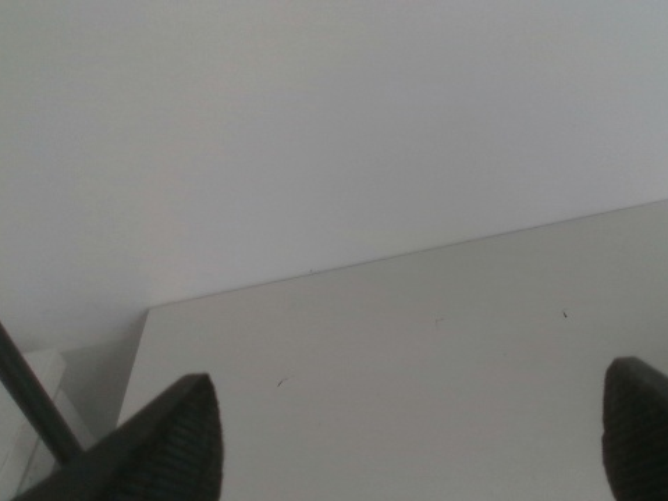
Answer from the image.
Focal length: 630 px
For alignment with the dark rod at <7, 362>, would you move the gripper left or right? left
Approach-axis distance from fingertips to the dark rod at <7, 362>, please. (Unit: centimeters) ~28.2 centimeters
